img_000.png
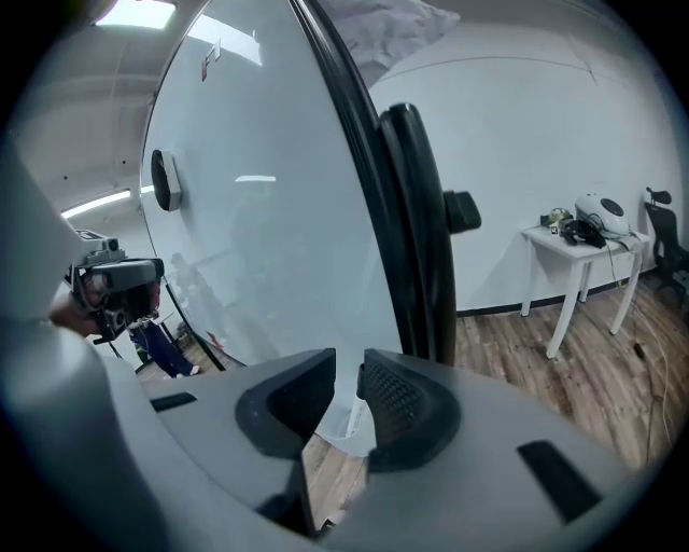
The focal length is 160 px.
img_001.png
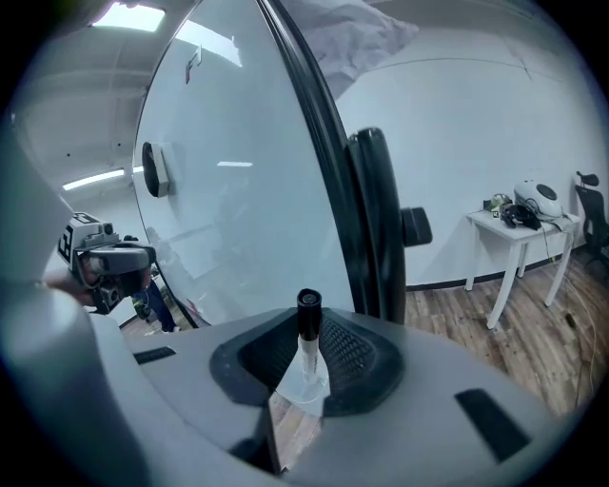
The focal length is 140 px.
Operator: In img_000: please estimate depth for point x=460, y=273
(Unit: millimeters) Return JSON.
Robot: {"value_mm": 1223}
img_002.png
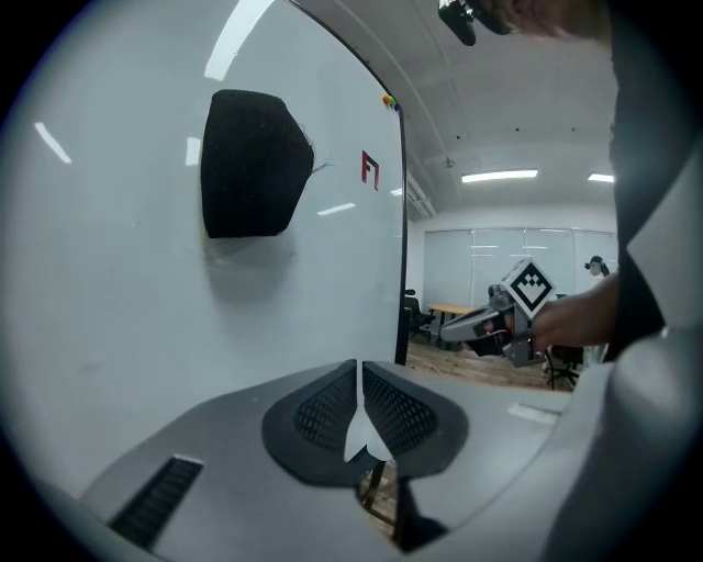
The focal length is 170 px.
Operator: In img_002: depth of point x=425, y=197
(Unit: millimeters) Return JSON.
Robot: {"value_mm": 2676}
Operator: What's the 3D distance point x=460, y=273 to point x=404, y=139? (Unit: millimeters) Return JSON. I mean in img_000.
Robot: {"value_mm": 1489}
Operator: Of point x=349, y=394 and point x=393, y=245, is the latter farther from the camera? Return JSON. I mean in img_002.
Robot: {"value": true}
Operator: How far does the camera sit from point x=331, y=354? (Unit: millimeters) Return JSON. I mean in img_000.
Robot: {"value_mm": 97}
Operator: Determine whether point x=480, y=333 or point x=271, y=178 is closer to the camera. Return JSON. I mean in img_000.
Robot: {"value": "point x=271, y=178"}
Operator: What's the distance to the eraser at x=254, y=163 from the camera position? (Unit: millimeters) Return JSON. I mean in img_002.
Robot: {"value_mm": 81}
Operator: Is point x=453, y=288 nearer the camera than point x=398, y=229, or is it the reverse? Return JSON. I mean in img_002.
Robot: {"value": "point x=398, y=229"}
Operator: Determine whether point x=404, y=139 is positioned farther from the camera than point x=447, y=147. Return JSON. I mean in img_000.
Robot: {"value": false}
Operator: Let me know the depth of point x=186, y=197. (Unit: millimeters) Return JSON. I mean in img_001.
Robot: {"value_mm": 187}
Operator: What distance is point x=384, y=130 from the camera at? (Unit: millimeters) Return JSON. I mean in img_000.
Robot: {"value_mm": 64}
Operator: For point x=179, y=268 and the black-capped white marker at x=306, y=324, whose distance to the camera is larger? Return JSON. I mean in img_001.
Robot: {"value": "point x=179, y=268"}
